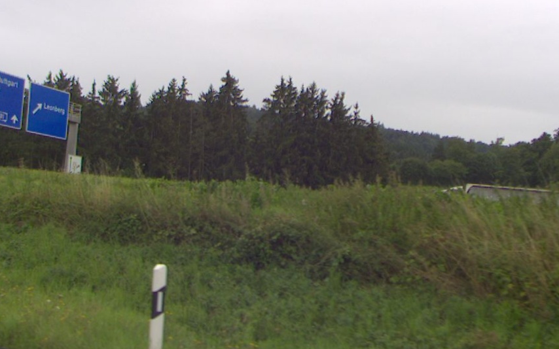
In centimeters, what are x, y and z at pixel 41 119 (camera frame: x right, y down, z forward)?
(-2013, -442, 5409)

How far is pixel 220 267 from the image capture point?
1016 centimetres

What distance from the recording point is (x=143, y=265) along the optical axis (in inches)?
406

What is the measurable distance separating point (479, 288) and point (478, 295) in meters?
0.15

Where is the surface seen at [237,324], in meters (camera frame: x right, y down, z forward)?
(-0.58, 1.98, 8.68)

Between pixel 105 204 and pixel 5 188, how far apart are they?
489 centimetres

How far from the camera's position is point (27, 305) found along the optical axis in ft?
26.5

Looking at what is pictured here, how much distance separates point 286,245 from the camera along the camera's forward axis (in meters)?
10.2

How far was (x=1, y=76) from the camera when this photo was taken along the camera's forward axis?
50.0 m

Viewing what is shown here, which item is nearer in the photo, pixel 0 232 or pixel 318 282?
pixel 318 282

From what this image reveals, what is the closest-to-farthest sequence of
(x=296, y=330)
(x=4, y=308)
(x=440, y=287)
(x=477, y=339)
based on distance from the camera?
1. (x=4, y=308)
2. (x=477, y=339)
3. (x=296, y=330)
4. (x=440, y=287)

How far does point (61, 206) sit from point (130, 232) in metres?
2.14

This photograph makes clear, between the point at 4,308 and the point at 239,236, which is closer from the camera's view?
the point at 4,308

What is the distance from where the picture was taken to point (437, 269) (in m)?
9.09

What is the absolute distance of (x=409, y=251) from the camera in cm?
985

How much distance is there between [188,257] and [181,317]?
180cm

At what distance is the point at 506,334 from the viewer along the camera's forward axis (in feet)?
25.2

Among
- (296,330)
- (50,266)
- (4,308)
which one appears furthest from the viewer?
(50,266)

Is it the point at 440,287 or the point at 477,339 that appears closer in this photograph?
the point at 477,339

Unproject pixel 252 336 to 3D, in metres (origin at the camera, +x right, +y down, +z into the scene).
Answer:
(-0.36, 2.05, 8.34)

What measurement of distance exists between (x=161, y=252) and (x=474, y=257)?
16.7ft

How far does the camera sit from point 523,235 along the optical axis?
9384mm

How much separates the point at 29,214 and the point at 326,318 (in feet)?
24.4
